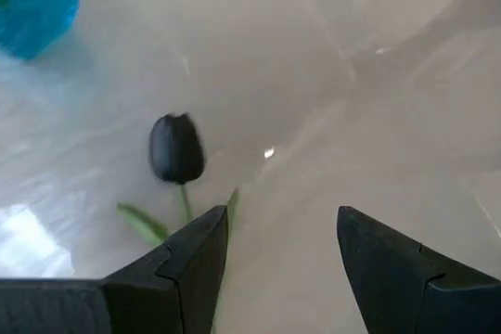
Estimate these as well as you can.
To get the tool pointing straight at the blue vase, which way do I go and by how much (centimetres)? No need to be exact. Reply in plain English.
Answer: In its own frame, the gripper should go toward the blue vase by 13cm to the left and 7cm up.
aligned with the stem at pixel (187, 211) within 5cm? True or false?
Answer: false
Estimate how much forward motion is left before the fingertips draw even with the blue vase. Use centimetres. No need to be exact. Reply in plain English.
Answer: For the fingertips to be even with the blue vase, the arm must advance 7cm.
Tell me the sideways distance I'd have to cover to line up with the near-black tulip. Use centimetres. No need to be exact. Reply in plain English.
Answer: The left/right displacement of the near-black tulip relative to the tool tip is 6cm to the left.
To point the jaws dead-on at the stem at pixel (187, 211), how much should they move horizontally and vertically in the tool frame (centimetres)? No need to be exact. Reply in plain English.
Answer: The sideways and vertical offset from the gripper's axis to the stem at pixel (187, 211) is 6cm to the left and 5cm down.
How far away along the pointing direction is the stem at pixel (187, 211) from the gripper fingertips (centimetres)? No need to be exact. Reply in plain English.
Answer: The gripper's remaining advance to be level with the stem at pixel (187, 211) is 9cm.
